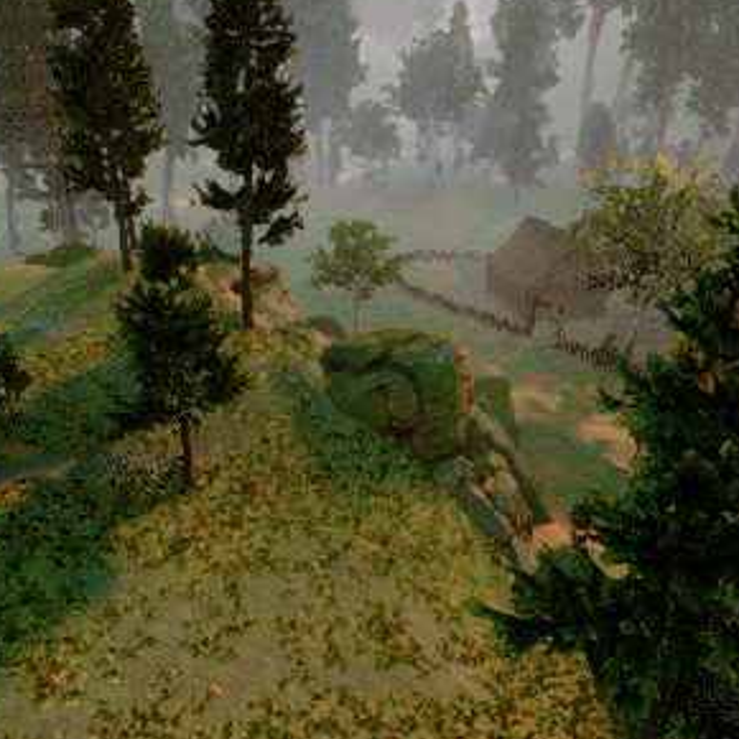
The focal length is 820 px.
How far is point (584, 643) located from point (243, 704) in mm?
9224

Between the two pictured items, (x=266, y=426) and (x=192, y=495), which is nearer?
(x=192, y=495)

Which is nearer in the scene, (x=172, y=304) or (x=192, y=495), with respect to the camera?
(x=172, y=304)

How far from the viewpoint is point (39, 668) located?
19.2 metres

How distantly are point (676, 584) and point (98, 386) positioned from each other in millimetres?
24439

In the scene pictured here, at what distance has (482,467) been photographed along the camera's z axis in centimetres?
3813

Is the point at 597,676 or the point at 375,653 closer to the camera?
the point at 597,676

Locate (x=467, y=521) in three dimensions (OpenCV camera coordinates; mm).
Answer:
(4179, 6722, 35888)

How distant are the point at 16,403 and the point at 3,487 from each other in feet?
25.5

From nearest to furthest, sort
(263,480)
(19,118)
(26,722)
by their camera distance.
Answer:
(26,722)
(263,480)
(19,118)

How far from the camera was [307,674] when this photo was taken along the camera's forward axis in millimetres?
23192

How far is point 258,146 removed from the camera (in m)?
35.5

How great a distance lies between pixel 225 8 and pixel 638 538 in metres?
26.3

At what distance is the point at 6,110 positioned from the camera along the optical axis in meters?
72.9

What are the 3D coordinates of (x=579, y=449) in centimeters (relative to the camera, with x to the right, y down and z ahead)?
(1373, 575, 5702)

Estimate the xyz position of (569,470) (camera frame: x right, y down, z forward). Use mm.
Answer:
(12435, 6724, 53883)

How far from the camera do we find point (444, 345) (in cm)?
3562

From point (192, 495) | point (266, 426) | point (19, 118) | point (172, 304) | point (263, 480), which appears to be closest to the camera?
point (172, 304)

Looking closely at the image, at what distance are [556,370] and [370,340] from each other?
39.0m

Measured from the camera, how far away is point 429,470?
117 feet

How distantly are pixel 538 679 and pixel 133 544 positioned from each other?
16.1 m

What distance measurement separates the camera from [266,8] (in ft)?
115

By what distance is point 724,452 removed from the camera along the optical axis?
52.6 feet
